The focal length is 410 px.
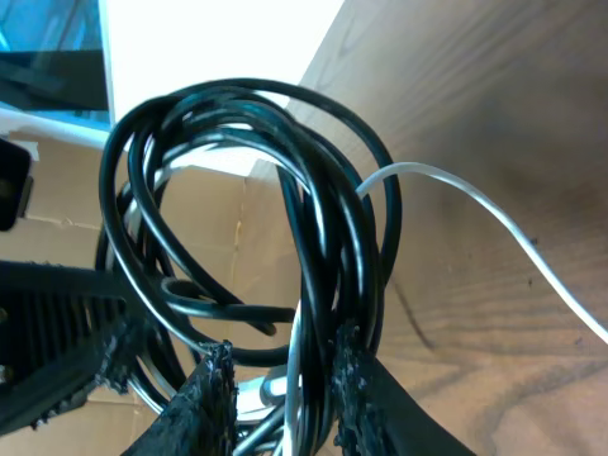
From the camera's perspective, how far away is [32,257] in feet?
2.883

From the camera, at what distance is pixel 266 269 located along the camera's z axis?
724mm

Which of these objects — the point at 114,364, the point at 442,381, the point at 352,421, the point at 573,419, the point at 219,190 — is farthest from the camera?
the point at 219,190

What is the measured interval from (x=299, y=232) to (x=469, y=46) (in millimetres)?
274

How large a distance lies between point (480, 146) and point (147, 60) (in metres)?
0.663

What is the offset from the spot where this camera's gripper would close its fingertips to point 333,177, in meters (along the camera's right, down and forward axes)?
(0.016, -0.048, 0.019)

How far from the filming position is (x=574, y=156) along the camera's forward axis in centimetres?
22.0

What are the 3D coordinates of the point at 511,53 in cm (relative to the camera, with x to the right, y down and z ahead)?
(13.3, -11.3, 27.5)

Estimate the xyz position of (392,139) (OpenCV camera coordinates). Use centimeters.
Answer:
(8.2, -8.3, 39.7)

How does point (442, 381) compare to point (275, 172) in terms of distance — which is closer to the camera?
point (442, 381)

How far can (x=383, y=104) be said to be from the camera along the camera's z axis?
16.83 inches

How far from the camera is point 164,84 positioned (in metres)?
0.798

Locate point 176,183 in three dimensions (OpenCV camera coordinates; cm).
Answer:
(-33.8, -11.9, 106.3)

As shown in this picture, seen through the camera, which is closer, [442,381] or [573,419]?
[573,419]

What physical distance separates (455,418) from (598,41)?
224 millimetres

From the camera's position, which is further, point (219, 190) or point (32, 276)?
point (219, 190)

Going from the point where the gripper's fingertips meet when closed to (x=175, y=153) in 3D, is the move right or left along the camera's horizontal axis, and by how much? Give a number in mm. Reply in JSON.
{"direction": "left", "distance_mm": 36}

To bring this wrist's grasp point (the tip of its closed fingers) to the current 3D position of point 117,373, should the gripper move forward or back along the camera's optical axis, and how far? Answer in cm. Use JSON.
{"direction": "forward", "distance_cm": 4.4}

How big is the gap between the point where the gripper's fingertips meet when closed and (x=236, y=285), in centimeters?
85.5

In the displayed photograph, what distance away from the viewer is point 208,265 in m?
1.018

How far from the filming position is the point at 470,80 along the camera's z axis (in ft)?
1.009

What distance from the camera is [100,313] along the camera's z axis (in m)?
0.144

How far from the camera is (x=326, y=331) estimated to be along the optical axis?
0.109m

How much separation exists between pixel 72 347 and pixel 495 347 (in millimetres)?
219

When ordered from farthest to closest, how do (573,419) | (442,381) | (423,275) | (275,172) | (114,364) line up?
(275,172) → (423,275) → (442,381) → (573,419) → (114,364)

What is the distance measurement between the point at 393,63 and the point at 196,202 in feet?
2.455

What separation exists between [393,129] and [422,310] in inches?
6.99
